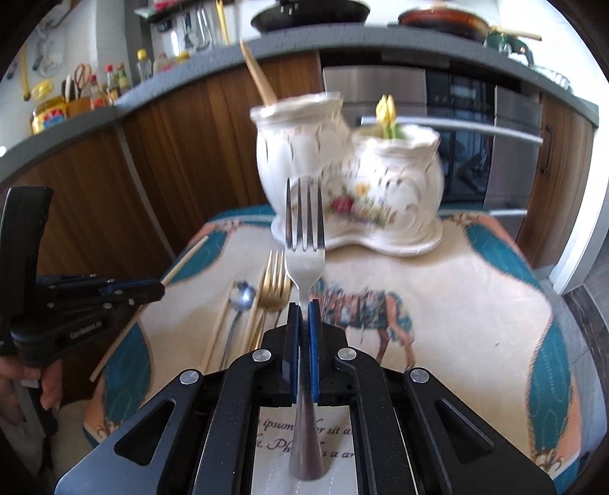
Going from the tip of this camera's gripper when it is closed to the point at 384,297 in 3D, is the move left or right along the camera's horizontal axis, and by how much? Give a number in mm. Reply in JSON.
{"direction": "right", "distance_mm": 67}

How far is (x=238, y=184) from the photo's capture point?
0.479 m

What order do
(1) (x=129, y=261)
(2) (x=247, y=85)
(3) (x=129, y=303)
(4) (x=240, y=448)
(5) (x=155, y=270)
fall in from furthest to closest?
1. (5) (x=155, y=270)
2. (1) (x=129, y=261)
3. (2) (x=247, y=85)
4. (3) (x=129, y=303)
5. (4) (x=240, y=448)

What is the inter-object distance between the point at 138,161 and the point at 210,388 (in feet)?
1.916

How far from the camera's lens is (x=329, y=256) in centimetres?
24.1

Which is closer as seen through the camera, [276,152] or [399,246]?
[276,152]

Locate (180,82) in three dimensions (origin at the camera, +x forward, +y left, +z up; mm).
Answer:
(310, 234, 319)

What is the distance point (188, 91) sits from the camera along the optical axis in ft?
1.132

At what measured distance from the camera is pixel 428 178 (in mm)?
161

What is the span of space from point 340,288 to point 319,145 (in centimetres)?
12.2

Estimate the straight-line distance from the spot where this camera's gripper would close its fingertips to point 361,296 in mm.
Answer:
82

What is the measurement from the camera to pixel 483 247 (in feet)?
0.673

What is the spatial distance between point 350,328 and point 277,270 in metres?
0.099

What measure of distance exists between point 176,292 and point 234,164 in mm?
316

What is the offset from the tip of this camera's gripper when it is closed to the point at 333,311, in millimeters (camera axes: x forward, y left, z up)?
(59, -23, -13)

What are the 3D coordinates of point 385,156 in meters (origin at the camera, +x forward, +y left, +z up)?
(0.159, -0.061, 0.071)

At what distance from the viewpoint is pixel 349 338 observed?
165 mm

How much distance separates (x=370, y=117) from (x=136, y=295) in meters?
0.419

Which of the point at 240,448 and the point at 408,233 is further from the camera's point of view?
the point at 408,233

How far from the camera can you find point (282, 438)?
0.112 m

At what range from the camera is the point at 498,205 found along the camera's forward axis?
46.7cm

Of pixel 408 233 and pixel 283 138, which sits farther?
pixel 408 233

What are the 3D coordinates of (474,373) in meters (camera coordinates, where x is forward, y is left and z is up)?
(0.115, -0.119, -0.085)

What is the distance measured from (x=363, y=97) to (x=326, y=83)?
2.85 inches

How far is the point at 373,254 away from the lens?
23.2cm

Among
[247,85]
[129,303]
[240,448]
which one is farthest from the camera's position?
[247,85]

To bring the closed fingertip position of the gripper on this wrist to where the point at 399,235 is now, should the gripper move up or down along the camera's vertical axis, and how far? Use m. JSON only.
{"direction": "up", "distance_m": 0.051}
